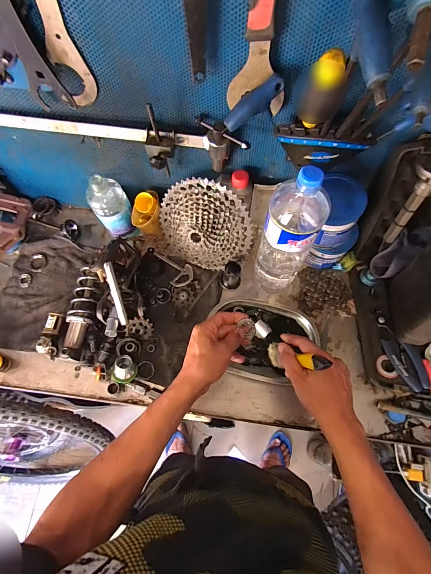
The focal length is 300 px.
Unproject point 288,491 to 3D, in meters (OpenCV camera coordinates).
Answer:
(0.128, 0.361, 0.536)

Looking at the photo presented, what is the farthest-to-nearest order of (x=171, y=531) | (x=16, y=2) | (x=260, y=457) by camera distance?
(x=260, y=457), (x=16, y=2), (x=171, y=531)

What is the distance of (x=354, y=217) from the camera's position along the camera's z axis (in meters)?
0.512

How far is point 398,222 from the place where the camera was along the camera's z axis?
1.735ft

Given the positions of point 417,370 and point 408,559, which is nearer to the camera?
point 408,559

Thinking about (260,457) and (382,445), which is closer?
(382,445)

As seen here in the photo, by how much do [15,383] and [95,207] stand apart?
0.384 meters

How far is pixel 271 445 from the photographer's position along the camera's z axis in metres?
1.252

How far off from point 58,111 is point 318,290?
1.875ft

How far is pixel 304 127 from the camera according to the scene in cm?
41.9

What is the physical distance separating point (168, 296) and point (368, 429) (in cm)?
45.6

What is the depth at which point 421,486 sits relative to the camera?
0.976 metres

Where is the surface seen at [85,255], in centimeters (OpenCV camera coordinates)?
(-29.4, -7.2, 68.9)

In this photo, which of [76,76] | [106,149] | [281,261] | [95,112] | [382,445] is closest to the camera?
[76,76]

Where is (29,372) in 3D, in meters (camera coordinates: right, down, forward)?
(-0.368, 0.169, 0.600)

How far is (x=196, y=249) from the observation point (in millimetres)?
620

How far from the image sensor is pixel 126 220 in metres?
0.644

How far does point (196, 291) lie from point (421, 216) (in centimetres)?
45.2

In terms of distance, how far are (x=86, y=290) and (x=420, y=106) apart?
0.601 meters

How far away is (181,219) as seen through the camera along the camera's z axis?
1.961ft

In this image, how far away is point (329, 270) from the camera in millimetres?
658

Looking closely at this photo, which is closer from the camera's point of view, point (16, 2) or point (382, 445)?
point (16, 2)

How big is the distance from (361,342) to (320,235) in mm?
230
